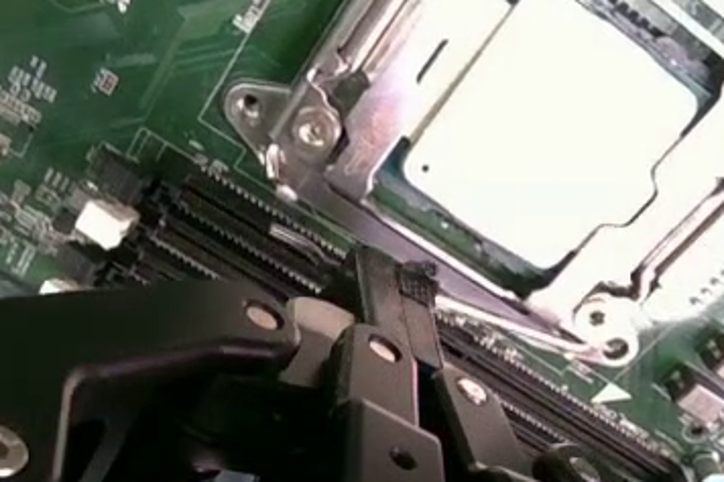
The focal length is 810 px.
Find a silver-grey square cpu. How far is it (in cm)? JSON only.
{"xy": [548, 127], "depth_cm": 14.4}
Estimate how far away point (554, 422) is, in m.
0.187
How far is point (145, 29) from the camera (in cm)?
14.8
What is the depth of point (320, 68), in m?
0.144
